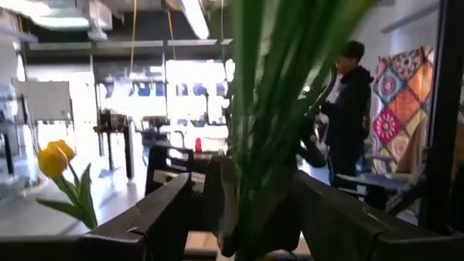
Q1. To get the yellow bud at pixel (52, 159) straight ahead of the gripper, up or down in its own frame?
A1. down

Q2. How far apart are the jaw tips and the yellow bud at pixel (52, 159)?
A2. 32.4cm

